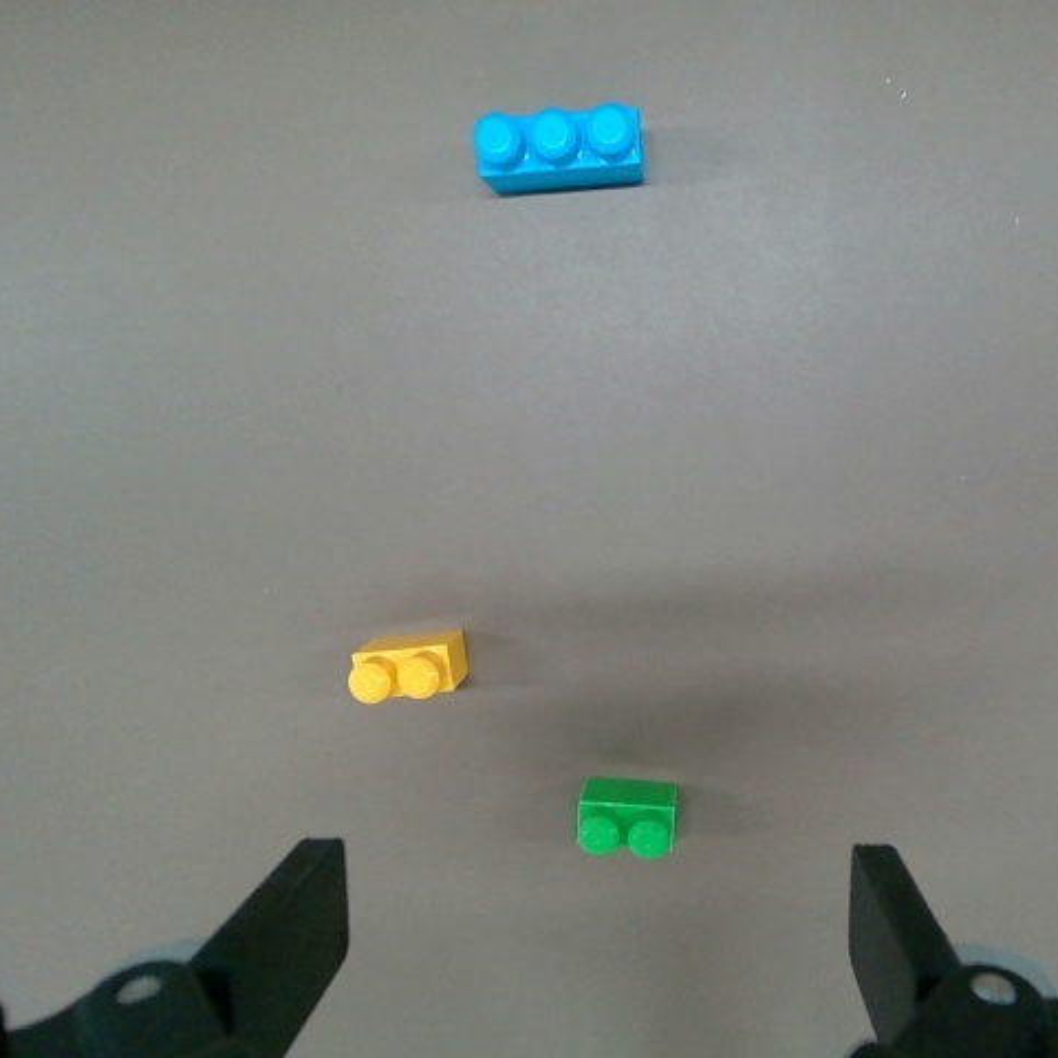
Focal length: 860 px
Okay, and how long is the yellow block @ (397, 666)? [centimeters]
7.1

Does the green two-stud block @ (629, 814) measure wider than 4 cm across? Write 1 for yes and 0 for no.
1

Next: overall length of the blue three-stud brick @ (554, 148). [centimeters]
9.1

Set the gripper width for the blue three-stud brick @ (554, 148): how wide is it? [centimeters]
4.5

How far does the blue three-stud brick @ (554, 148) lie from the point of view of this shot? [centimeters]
47.5

